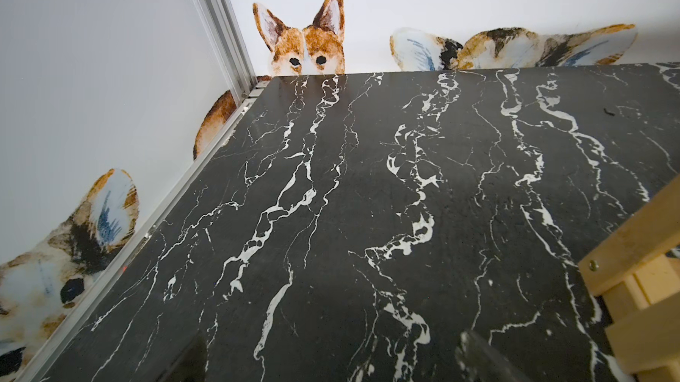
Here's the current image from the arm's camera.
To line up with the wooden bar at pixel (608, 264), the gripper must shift right.
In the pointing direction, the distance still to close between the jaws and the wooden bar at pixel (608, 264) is 2.0 inches.
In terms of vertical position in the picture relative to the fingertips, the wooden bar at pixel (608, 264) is further up.
